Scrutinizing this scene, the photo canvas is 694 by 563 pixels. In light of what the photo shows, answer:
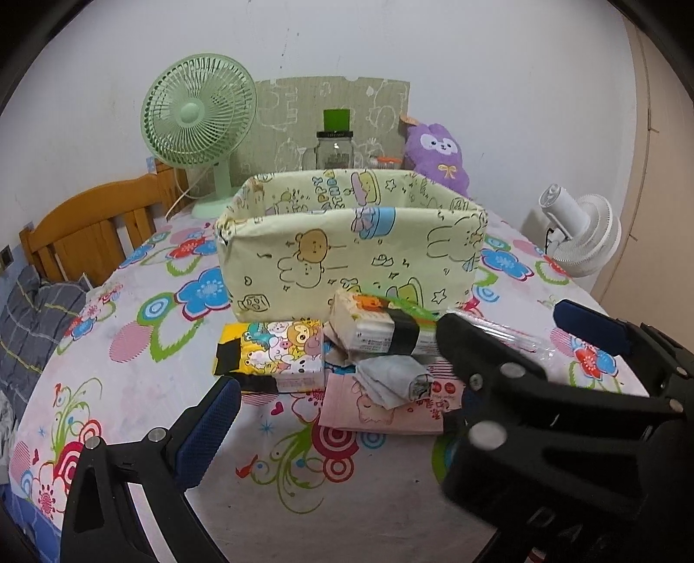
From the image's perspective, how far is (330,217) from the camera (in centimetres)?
15.1

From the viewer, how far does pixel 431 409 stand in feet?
0.483

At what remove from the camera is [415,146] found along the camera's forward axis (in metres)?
0.500

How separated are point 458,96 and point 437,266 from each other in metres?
0.614

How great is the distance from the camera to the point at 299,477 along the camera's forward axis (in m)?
0.122

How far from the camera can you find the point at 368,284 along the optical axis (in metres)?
0.190

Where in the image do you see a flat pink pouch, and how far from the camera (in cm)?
[378, 412], 14.6 cm

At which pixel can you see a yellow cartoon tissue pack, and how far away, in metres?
(276, 353), 0.166 metres

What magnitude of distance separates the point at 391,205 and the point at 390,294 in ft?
0.489

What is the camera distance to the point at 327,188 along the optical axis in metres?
0.277

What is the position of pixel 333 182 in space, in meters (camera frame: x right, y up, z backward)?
(-0.018, 0.133, -0.275)

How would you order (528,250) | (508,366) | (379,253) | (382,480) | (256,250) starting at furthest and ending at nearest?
(528,250)
(379,253)
(256,250)
(382,480)
(508,366)

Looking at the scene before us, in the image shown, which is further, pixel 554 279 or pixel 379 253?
pixel 554 279

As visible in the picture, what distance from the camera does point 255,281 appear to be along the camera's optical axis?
16.5 centimetres

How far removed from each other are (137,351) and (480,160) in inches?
32.09

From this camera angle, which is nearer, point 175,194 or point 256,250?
point 256,250

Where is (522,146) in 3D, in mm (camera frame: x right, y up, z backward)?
(511, 463, -562)

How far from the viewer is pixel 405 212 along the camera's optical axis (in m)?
0.159

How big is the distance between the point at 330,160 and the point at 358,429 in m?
0.464
